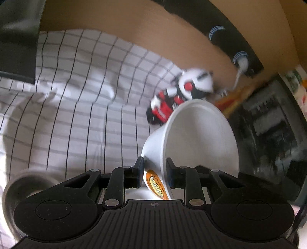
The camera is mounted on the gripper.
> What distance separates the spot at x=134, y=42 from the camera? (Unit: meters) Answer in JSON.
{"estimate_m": 0.332}
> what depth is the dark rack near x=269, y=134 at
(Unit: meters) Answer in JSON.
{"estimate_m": 0.389}
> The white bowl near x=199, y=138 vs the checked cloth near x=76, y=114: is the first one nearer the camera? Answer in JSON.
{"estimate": true}
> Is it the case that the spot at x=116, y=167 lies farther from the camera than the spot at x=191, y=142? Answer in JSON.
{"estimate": true}
